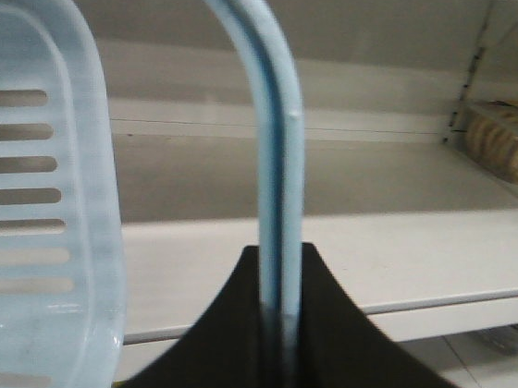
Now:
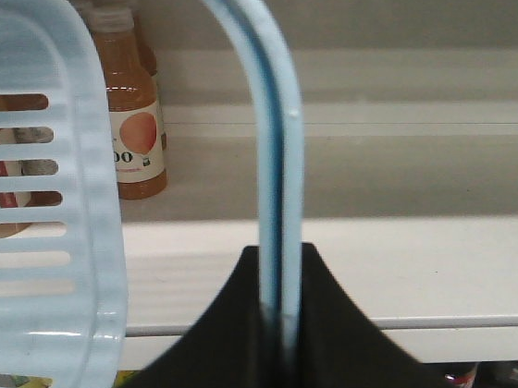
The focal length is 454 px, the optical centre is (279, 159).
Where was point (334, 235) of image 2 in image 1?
[172, 239]
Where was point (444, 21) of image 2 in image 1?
[287, 31]
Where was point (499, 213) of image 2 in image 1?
[328, 214]
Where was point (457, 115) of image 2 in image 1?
hidden
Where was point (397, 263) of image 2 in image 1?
hidden
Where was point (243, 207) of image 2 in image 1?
hidden
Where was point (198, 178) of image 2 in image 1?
hidden
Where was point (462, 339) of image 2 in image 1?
hidden
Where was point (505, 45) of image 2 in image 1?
[340, 59]
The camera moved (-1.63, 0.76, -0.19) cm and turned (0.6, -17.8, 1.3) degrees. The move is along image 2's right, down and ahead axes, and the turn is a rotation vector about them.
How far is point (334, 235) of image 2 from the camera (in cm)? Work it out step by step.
In image 1: (172, 239)
Lens distortion: small
With the camera's turn undone = (172, 239) rotated by (-0.6, 17.8, -1.3) degrees = (317, 243)
Parallax in x = 317 - 334 = -17 px
Pixels from centre = 317 - 279 = 38 px
Depth = (focal length * move right - pixels from centre * move ahead) / parallax = (454 * (-1.63) - 38 * (-0.19)) / (-17) = (-740.02 - (-7.22)) / (-17) = -732.8 / (-17) = 43.1 cm
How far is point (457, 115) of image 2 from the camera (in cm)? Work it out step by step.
In image 1: hidden, so can't triangulate
Estimated depth ≈ 64.1 cm
